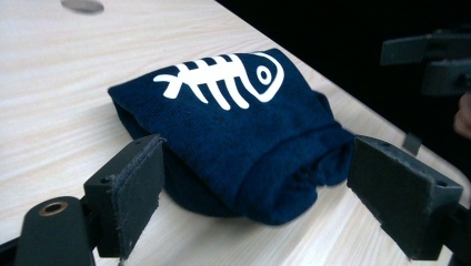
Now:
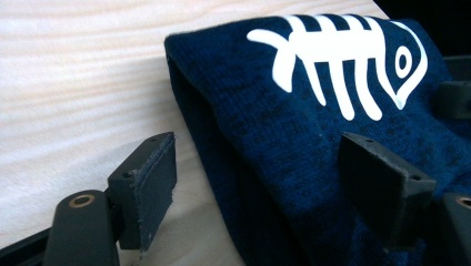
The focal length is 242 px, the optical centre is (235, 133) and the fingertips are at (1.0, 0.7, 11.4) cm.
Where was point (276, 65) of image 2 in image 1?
[167, 90]
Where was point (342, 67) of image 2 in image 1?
[216, 84]
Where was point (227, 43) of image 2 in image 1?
[142, 85]
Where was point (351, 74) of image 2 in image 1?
[224, 87]
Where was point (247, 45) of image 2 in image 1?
[152, 84]
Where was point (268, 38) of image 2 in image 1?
[165, 78]
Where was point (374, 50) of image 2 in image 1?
[237, 72]
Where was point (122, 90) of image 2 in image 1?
[88, 124]
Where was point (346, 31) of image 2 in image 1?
[214, 65]
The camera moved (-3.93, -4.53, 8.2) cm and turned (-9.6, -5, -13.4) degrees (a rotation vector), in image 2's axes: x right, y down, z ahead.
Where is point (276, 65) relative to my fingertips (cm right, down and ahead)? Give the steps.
Same point in image 1: (167, 90)
Lens distortion: small
Without the rotation = (167, 90) rotated by (9.6, 5, 13.4) degrees = (203, 35)
Shift in x = 203 - 276 = -73 px
Pixels from centre = 203 - 235 = -32 px
Depth = (focal length * move right - pixels from centre * move ahead) / shift = (242 * (-3.93) - (-32) * 8.2) / (-73) = (-951.06 - (-262.4)) / (-73) = -688.66 / (-73) = 9.4 cm
Right of the camera = (x - centre x) * depth / focal length = (276 - 235) * 9.4 / 242 = 1.6 cm
Down from the camera = (y - centre y) * depth / focal length = (65 - 133) * 9.4 / 242 = -2.6 cm
From the fingertips = (right, down, depth) - fingertips = (1.6, -2.6, 9.4) - (1.0, 0.7, 11.4) = (0.6, -3.3, -2.0) cm
Between the fingers? no
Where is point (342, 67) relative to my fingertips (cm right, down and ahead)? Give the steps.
Same point in image 1: (216, 84)
Lens distortion: small
Without the rotation = (216, 84) rotated by (9.6, 5, 13.4) degrees = (254, 40)
Shift in x = 254 - 342 = -88 px
Pixels from centre = 254 - 235 = 19 px
Depth = (focal length * move right - pixels from centre * move ahead) / shift = (242 * (-3.93) - 19 * 8.2) / (-88) = (-951.06 - 155.8) / (-88) = -1106.86 / (-88) = 12.6 cm
Right of the camera = (x - centre x) * depth / focal length = (342 - 235) * 12.6 / 242 = 5.6 cm
Down from the camera = (y - centre y) * depth / focal length = (67 - 133) * 12.6 / 242 = -3.4 cm
From the fingertips = (right, down, depth) - fingertips = (5.6, -3.4, 12.6) - (1.0, 0.7, 11.4) = (4.6, -4.1, 1.2) cm
Between the fingers? no
